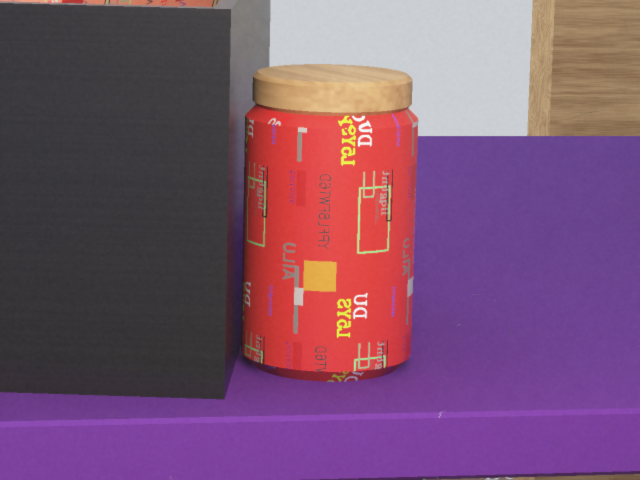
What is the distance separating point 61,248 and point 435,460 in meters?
0.185

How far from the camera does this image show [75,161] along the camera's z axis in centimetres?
103.2

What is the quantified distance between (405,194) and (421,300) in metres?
0.185

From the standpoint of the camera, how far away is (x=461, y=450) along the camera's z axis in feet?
3.412

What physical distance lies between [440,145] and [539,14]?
3.761ft

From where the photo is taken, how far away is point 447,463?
1.040 m

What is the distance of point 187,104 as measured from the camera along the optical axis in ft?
3.366

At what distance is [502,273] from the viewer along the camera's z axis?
1334 millimetres

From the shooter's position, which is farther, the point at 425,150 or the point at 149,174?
the point at 425,150

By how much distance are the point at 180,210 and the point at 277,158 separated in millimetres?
58

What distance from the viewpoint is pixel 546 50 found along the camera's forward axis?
2.883 metres

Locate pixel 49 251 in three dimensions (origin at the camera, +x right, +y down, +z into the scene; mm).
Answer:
(-117, 5, 1040)

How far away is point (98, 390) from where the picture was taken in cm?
105.1

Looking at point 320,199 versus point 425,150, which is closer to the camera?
point 320,199

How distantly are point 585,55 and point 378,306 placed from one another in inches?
71.80

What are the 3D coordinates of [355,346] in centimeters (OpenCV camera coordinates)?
(1.6, 4.8, 107.8)

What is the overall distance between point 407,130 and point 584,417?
150 mm

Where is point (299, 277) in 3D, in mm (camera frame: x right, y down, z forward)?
(-9, 17, 1072)

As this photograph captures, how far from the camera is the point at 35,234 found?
1.039 meters

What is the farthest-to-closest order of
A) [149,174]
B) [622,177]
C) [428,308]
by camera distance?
[622,177], [428,308], [149,174]

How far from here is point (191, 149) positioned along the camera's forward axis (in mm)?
1029

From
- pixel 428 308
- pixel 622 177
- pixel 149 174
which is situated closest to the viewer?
pixel 149 174
